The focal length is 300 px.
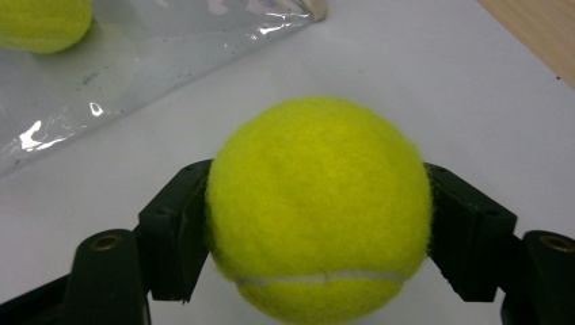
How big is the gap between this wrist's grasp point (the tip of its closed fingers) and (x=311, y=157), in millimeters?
43

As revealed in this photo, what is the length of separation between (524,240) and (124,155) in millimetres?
187

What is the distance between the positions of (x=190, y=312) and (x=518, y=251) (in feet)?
0.477

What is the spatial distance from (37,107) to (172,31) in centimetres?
9.8

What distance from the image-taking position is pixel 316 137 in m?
0.073

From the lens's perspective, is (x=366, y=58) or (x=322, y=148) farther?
(x=366, y=58)

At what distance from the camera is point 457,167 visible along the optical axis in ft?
0.585

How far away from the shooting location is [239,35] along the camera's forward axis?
20.3 centimetres

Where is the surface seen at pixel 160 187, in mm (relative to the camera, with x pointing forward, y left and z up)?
(170, 73, -15)

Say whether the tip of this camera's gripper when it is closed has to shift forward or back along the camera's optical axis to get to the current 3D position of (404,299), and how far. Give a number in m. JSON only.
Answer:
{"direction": "forward", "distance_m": 0.043}

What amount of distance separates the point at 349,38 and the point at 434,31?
62mm

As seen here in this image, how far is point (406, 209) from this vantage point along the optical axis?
0.234 ft

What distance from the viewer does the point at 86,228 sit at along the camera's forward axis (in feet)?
0.534

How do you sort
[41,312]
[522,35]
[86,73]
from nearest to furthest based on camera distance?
[41,312], [86,73], [522,35]

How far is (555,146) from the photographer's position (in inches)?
7.22

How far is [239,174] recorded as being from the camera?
0.247 ft

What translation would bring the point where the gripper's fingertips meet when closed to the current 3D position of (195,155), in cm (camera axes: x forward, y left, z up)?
(6.4, 6.3, 1.1)

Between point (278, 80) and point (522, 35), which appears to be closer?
point (278, 80)

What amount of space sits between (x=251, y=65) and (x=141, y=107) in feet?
0.246

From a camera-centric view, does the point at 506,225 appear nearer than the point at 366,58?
Yes

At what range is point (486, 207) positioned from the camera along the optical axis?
0.231 feet

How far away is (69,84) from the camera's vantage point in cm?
18.9

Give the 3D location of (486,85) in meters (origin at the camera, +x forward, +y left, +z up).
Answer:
(0.196, -0.133, 0.051)

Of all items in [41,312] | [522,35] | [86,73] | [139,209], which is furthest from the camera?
[522,35]

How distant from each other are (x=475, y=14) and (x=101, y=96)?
0.266m

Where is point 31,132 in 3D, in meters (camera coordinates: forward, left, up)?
(0.179, 0.156, 0.018)

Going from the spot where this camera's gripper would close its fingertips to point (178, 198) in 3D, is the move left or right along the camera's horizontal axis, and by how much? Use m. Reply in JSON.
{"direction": "left", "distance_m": 0.036}
